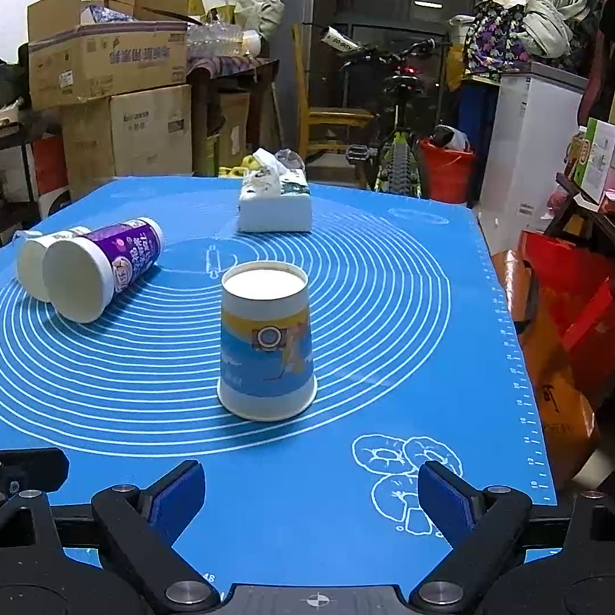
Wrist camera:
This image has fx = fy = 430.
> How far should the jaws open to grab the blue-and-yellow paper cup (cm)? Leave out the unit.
5.5
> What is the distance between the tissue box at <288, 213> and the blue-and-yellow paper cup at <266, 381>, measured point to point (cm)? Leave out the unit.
31.3
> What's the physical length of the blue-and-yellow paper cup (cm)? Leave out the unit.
10.1
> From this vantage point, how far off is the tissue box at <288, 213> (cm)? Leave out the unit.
50.0
